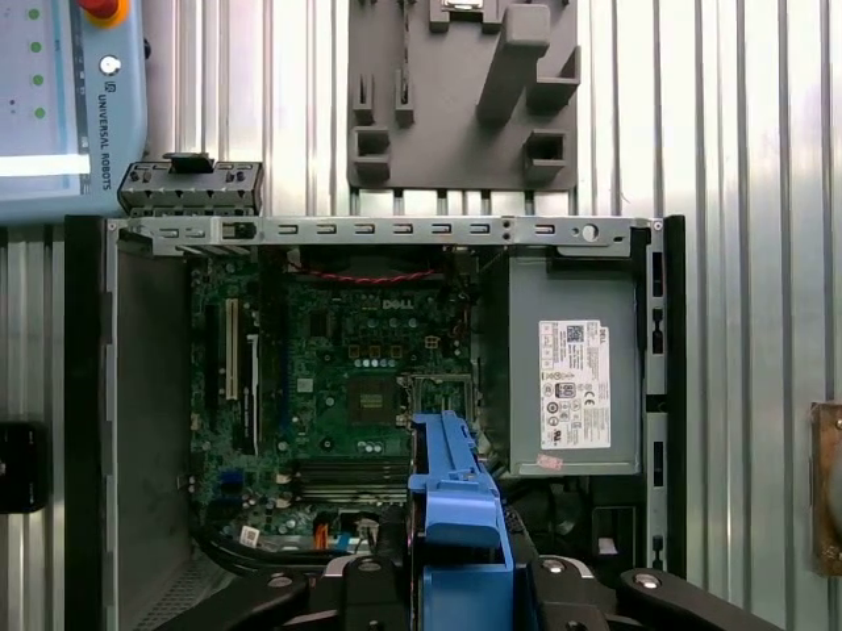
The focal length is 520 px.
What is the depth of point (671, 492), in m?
0.30
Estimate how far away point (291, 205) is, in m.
0.47
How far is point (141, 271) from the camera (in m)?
0.35
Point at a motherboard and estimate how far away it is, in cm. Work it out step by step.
Position in the image: (317, 368)
Edge pixels: (193, 401), (474, 403)
Span in the image = sqrt((474 - 193)^2 + (403 - 401)^2) = 281 px
True span: about 24.3 cm
Depth = focal length * true span / span in the image = 520 * 24.3 / 281 = 45.0 cm
